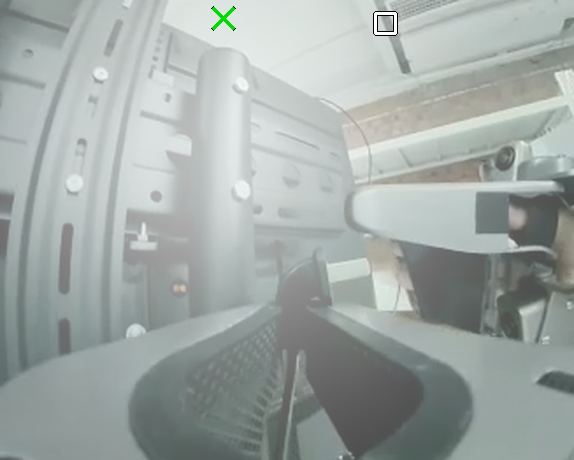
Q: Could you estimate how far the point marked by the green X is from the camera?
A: 5ft
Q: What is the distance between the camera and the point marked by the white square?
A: 5ft
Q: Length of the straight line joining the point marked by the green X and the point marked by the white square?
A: 4ft
